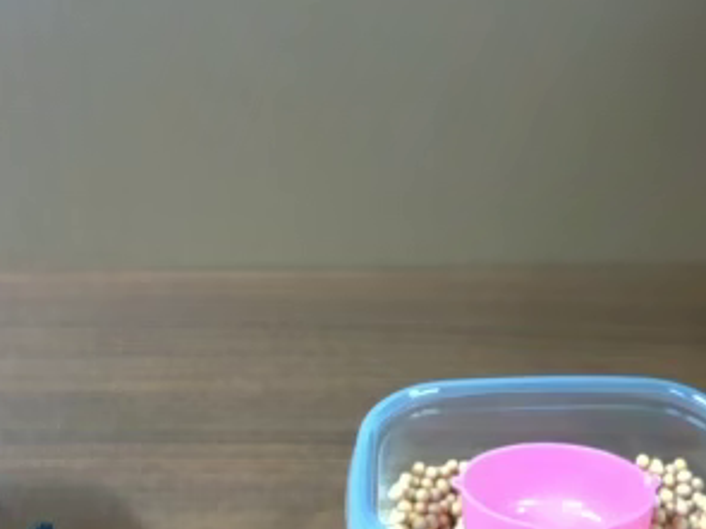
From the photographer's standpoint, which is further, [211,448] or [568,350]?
[568,350]

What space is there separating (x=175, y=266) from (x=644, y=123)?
15.24 inches

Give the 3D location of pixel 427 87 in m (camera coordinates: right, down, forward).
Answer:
(0.056, -0.131, 0.576)

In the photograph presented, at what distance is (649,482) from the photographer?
0.912 ft

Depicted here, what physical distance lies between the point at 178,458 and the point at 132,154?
276mm

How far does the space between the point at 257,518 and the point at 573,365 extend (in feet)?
0.740

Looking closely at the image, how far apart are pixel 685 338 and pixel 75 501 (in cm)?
38.6

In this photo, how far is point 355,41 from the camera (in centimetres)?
56.6

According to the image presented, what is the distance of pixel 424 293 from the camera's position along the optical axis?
1.933ft

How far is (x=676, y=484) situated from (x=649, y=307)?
25.7 centimetres

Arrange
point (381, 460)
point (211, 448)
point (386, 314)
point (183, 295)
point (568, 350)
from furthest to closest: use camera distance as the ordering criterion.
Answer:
point (183, 295), point (386, 314), point (568, 350), point (211, 448), point (381, 460)

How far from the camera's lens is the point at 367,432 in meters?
0.309

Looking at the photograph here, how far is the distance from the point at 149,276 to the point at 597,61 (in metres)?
0.382

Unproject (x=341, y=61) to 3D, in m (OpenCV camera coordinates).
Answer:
(-0.007, -0.147, 0.572)

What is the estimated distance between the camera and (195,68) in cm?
58.0

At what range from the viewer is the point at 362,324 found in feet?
1.787

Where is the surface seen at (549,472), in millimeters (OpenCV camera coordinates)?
(82, 86, 313)

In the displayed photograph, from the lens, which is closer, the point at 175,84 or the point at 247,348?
the point at 247,348

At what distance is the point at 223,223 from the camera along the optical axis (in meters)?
0.628

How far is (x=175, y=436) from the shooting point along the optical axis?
436mm

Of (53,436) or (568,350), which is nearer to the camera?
(53,436)

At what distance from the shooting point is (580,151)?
59.0cm

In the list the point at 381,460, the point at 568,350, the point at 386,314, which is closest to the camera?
the point at 381,460
